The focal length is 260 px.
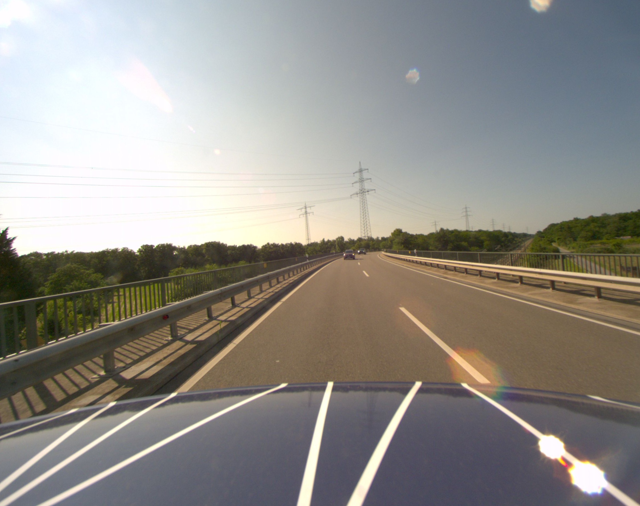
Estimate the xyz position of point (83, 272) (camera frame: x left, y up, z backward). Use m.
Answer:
(71.17, -5.70, -81.80)

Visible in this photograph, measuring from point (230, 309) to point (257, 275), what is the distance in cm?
512

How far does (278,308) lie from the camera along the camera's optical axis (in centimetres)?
780

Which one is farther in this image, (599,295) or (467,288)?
(467,288)

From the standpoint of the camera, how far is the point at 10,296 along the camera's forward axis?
25128 mm

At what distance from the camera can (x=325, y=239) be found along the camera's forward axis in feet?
220

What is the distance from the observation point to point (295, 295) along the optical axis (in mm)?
9970

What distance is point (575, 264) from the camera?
749 centimetres

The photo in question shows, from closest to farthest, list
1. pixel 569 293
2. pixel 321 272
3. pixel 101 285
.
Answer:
pixel 569 293 → pixel 321 272 → pixel 101 285

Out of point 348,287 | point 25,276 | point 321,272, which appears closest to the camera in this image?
point 348,287

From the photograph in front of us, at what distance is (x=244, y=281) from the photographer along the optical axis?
10.8 m

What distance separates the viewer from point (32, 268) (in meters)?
25.3

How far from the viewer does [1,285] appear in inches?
917

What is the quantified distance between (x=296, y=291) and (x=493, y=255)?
9.14 meters

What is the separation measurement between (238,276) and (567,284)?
10352 millimetres

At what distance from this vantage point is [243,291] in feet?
24.6

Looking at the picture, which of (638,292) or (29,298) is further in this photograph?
(29,298)

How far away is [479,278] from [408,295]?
4.71 m

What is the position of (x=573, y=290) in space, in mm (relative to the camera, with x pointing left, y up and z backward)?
(-7714, -1136, -7594)

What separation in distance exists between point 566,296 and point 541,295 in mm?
562

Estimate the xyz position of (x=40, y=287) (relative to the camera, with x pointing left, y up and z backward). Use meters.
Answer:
(26.43, -3.23, -25.86)

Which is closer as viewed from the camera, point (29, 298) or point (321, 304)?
point (321, 304)

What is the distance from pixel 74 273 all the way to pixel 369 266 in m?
95.8
